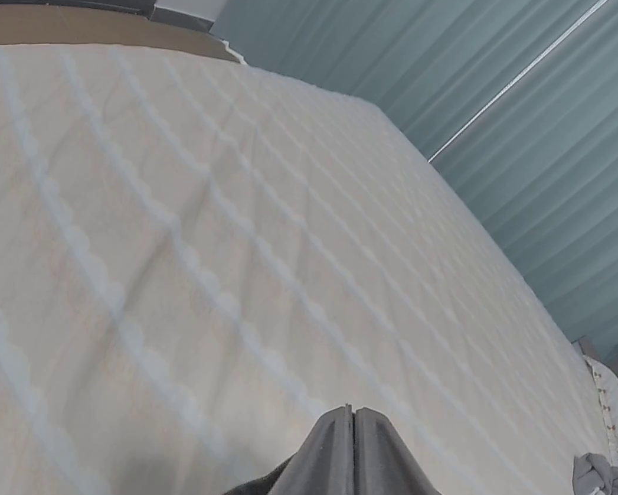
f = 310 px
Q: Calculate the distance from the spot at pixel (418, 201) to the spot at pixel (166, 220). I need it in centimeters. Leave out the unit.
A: 62.3
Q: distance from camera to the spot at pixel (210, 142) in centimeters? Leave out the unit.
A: 37.3
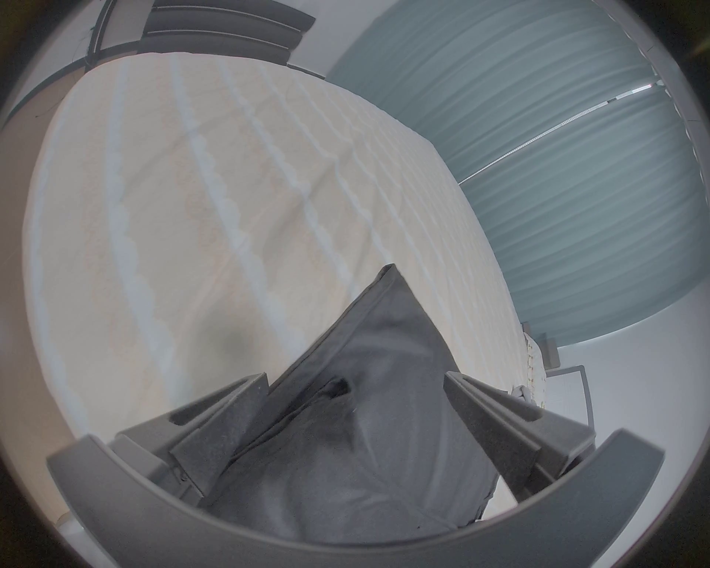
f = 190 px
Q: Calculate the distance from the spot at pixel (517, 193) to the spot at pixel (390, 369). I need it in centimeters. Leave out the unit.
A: 159.9
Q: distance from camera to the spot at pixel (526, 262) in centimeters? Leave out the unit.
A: 118.2
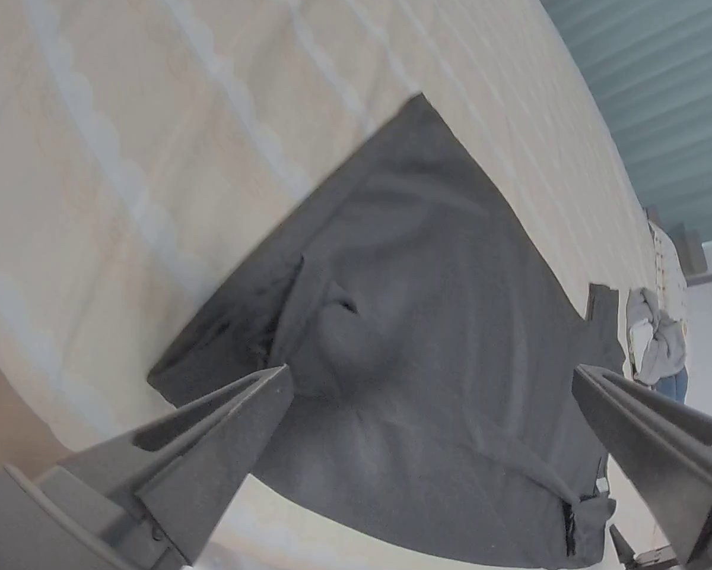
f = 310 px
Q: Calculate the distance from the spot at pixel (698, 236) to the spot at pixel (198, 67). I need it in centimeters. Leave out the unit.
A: 233.2
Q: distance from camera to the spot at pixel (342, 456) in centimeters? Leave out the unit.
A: 16.4
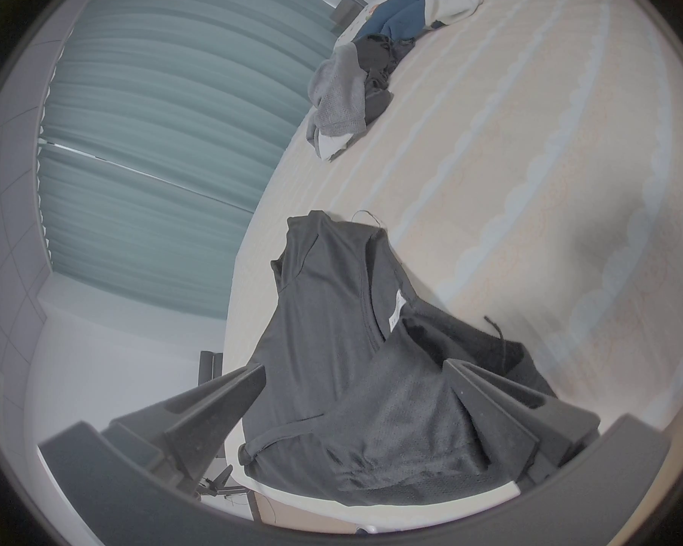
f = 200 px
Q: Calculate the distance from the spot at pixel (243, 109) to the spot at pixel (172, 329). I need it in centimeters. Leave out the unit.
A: 244.8
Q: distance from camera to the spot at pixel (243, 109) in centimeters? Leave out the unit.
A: 103.6
